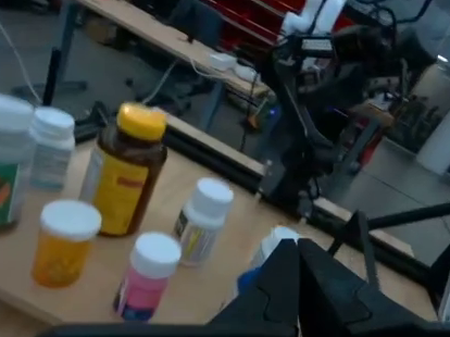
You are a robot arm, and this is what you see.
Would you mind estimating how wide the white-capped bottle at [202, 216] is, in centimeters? 4.7 cm
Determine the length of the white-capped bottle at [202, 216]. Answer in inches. 4.1 in
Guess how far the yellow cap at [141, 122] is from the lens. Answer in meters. 0.348 m
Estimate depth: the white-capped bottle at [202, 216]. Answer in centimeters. 37.6 cm
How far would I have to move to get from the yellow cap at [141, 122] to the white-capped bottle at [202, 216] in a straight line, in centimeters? 11.4 cm
